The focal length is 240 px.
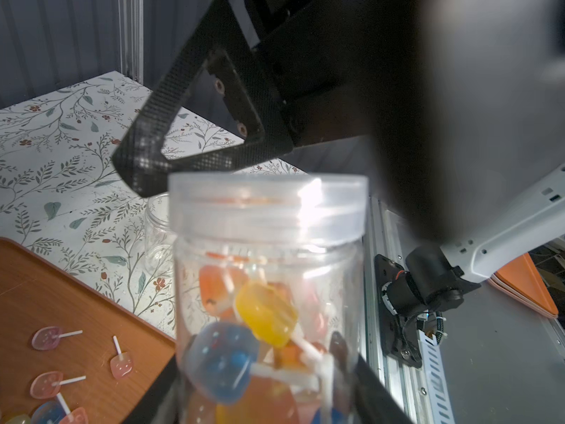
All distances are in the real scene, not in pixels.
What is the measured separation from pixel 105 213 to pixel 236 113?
0.340 m

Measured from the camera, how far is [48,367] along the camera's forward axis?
0.706 ft

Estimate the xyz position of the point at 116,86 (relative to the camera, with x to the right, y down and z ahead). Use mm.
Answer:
(-391, -276, 525)

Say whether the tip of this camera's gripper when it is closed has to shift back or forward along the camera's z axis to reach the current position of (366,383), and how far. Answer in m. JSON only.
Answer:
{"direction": "back", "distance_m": 0.024}

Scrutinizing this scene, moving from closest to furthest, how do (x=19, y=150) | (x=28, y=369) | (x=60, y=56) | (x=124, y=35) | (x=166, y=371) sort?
(x=166, y=371) < (x=28, y=369) < (x=19, y=150) < (x=60, y=56) < (x=124, y=35)

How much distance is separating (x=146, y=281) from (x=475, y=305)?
0.699m

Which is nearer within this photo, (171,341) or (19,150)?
(171,341)

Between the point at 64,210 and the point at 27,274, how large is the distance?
0.315ft

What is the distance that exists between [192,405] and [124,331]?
273 millimetres

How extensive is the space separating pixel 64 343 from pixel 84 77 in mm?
537

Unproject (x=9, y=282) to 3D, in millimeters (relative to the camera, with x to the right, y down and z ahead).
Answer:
(-304, 73, 238)

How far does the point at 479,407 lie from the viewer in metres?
0.418

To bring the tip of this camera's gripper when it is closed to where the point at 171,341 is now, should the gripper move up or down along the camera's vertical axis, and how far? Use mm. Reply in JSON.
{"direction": "down", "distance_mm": 94}

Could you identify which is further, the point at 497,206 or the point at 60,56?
the point at 60,56

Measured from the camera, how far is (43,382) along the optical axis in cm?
20.8

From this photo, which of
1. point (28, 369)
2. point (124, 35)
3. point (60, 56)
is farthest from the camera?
point (124, 35)

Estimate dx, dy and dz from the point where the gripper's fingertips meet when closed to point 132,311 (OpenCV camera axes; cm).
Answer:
(-17.8, 6.5, 18.4)

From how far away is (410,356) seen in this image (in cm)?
40.5

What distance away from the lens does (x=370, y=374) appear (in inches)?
2.92

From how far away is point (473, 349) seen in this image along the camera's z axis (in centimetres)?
50.0

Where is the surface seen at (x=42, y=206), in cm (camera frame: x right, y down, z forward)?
(-33.5, -0.7, 30.2)

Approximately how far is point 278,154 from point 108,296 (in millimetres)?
297

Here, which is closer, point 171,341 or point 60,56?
point 171,341

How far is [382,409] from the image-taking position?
2.47 inches

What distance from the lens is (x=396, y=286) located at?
44.4 centimetres

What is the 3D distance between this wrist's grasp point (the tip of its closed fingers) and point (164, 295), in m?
0.265

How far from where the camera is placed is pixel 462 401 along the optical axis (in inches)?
16.19
